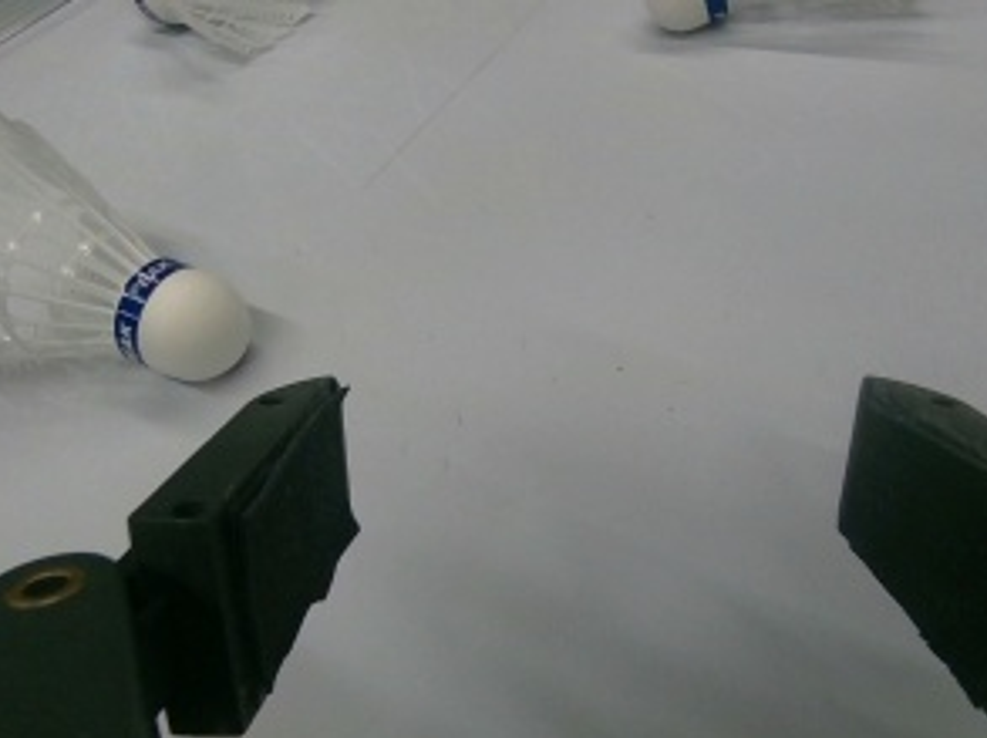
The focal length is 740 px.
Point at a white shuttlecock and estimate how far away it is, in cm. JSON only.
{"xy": [1, 267], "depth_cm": 15.8}
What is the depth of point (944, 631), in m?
0.077
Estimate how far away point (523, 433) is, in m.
0.148
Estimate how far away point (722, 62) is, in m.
0.220
